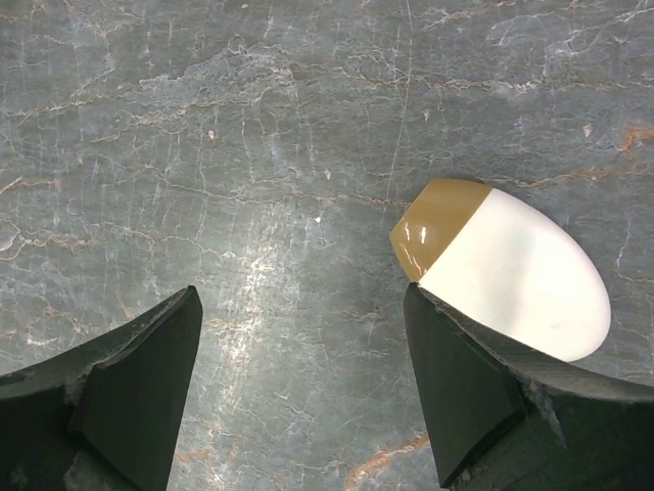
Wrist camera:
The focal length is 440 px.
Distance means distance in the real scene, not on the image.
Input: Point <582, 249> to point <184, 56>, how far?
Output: 9.3 inches
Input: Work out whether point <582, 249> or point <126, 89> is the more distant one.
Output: point <126, 89>
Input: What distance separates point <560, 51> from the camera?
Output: 8.3 inches
